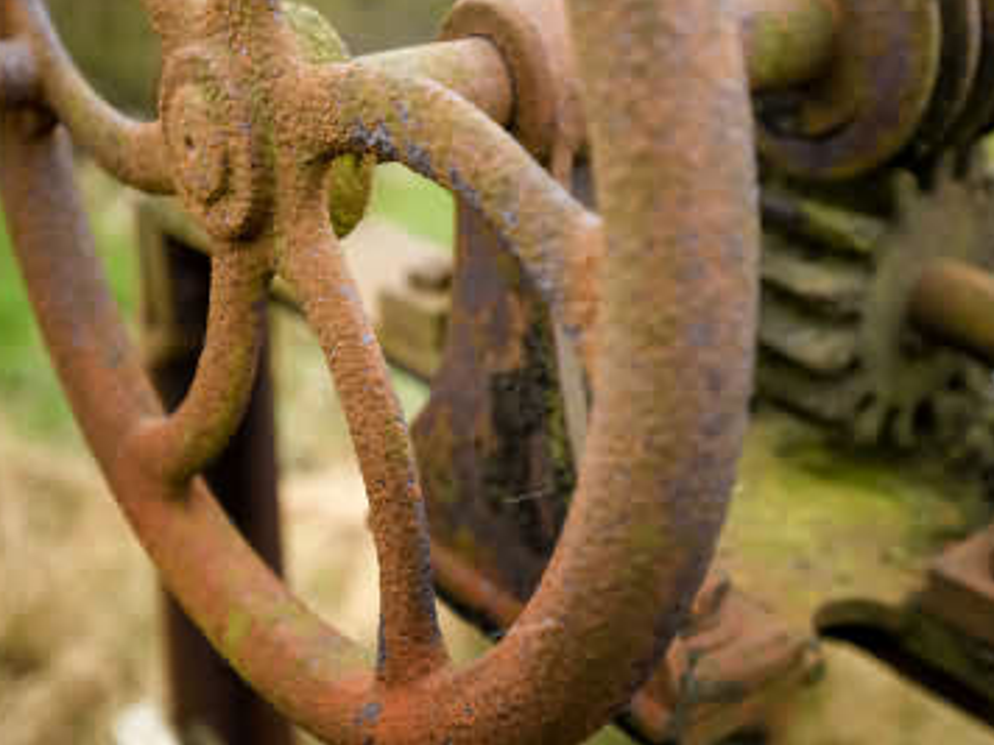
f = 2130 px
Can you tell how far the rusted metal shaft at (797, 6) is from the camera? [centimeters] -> ~89.2 centimeters
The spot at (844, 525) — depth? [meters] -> ~0.958 meters
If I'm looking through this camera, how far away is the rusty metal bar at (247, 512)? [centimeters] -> ~136.0 centimeters
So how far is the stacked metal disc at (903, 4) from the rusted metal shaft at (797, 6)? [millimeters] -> ~44 millimeters
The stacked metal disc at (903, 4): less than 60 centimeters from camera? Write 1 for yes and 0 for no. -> 0
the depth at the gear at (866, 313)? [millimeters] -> ~972 millimeters
